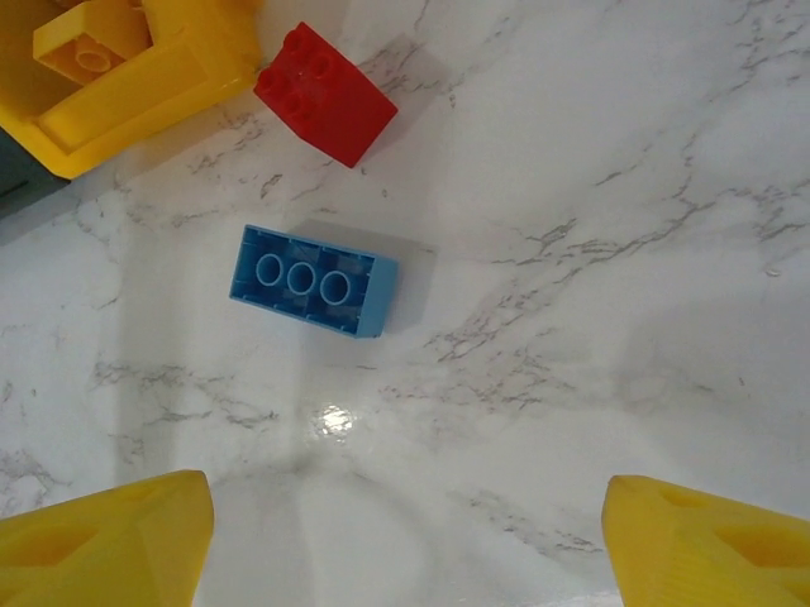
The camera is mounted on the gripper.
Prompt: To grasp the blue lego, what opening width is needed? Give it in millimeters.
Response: 31

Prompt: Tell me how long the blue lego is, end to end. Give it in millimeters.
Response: 66

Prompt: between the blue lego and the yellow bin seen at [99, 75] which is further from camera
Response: yellow bin

